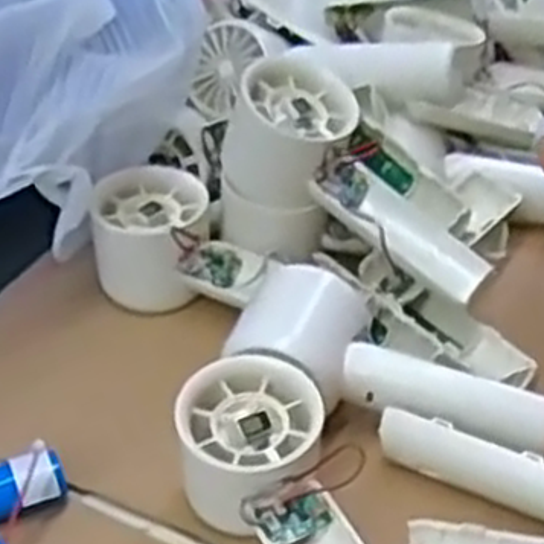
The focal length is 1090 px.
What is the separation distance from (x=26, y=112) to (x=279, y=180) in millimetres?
120

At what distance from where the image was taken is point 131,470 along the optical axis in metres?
0.481

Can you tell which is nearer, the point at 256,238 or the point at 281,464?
the point at 281,464

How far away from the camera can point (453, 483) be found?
45.1 cm

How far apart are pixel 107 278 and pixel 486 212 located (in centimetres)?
19.9

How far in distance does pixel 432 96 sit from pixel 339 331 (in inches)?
6.35

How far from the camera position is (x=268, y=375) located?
45.2 cm

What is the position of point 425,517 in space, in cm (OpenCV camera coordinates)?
(6.2, 10.0, 43.7)

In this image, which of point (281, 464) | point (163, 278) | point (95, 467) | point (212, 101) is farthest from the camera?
point (212, 101)

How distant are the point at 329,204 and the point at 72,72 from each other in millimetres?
131

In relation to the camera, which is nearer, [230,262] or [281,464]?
[281,464]

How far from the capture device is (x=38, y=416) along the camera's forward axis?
1.668 feet

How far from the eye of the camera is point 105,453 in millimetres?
489

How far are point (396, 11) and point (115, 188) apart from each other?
20.4 cm

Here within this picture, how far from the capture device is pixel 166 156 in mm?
595

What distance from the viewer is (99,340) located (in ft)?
1.785

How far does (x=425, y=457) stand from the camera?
455 millimetres

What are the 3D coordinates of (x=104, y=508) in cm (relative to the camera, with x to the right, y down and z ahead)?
(-7.1, 10.0, 46.7)

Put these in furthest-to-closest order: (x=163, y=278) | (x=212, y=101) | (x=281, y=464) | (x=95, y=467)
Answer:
(x=212, y=101) > (x=163, y=278) > (x=95, y=467) > (x=281, y=464)

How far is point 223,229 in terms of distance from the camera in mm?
572

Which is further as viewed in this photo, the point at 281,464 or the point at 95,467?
the point at 95,467

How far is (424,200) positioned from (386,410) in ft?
0.427

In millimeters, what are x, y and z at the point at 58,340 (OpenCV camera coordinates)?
(-103, 34, 547)
